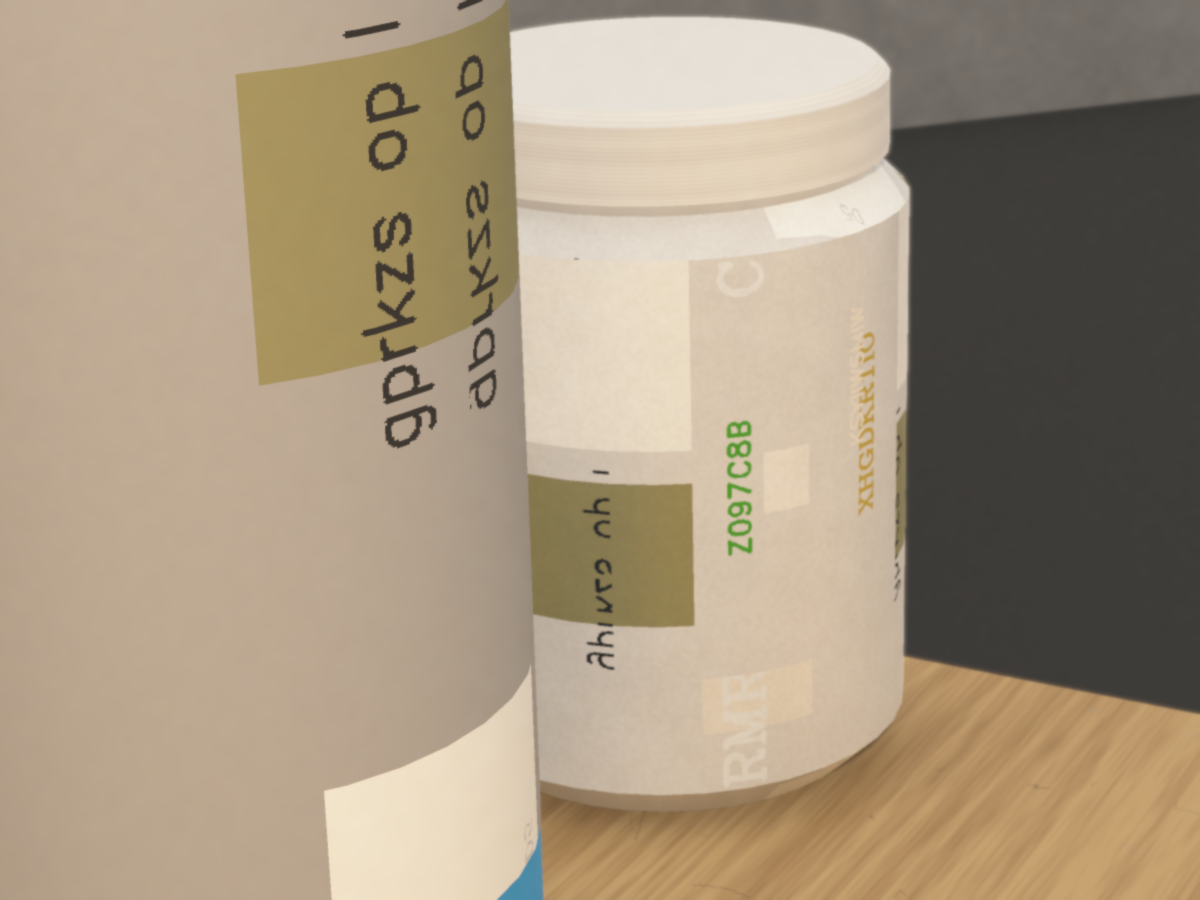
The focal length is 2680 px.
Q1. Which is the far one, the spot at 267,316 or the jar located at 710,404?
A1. jar located at 710,404

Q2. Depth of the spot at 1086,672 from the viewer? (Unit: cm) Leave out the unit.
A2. 225.0

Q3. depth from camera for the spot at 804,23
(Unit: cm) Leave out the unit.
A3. 396.5

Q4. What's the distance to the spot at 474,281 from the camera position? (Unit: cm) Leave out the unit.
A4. 27.8

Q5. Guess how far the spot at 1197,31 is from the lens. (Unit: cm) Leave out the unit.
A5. 419.6

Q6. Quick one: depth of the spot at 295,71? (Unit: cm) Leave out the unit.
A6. 25.4

